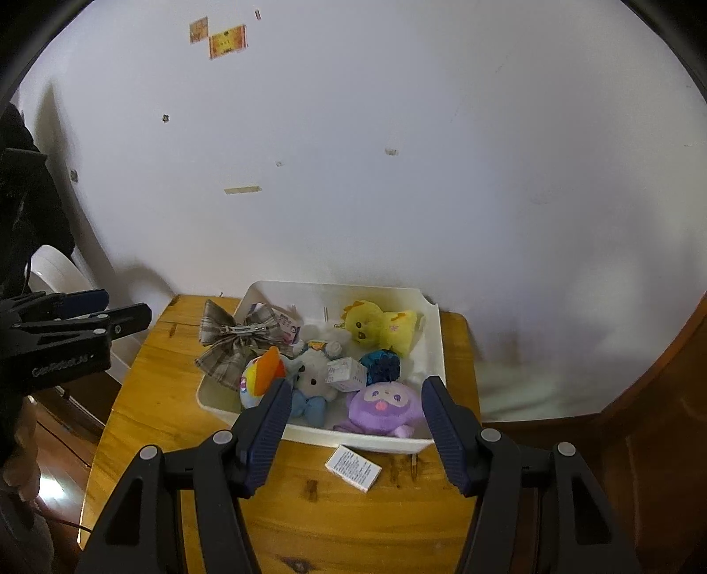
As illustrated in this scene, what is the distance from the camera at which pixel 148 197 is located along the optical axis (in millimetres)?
367

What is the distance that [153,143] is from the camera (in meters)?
0.30

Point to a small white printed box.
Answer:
(353,468)

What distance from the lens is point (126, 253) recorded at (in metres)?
0.45

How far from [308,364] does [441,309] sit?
0.23m

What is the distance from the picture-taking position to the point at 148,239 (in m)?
0.42

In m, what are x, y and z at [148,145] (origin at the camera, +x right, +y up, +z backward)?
(-0.354, 0.262, -0.301)

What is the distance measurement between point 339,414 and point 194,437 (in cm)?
21.3

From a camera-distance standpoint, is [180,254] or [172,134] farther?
[180,254]

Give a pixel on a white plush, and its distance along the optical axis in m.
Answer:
(313, 375), 0.334 m

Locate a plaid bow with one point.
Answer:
[233, 340]

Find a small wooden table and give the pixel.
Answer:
[176,397]

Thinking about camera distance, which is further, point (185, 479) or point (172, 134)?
point (172, 134)

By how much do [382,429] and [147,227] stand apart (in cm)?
54.3

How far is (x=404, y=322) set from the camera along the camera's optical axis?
38.4cm

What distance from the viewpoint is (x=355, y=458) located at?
28.1 cm

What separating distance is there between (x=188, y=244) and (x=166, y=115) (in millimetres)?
244

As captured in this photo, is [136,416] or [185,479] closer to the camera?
[185,479]

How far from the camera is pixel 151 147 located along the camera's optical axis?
305 mm

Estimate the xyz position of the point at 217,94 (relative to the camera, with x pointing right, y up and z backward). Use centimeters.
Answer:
(-19.5, 28.7, -26.0)

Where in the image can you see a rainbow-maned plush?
(259, 375)

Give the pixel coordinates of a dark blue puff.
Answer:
[382, 364]

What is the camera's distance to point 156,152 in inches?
12.31
